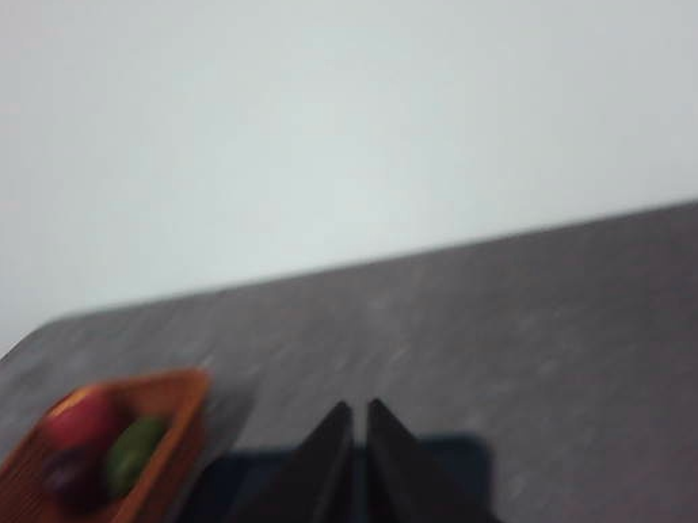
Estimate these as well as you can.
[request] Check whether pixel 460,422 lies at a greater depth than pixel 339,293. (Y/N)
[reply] N
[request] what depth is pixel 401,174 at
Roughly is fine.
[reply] 78 cm
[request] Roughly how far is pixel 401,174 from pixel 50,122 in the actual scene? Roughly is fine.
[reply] 50 cm
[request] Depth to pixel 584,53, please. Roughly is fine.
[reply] 66 cm
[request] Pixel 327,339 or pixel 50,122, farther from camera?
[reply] pixel 50,122
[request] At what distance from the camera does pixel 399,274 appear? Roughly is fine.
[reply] 80 cm
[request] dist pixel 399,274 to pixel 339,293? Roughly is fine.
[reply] 8 cm
